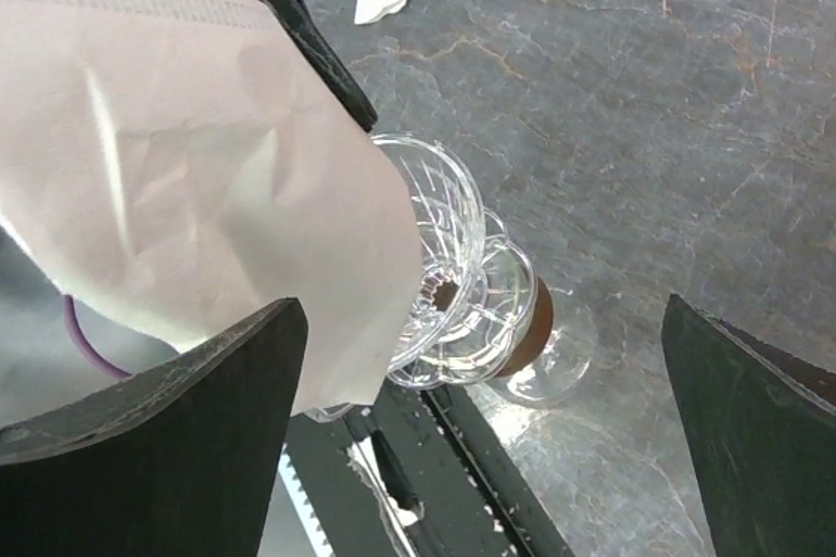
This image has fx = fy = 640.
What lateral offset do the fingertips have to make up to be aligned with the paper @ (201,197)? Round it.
5 centimetres to the left

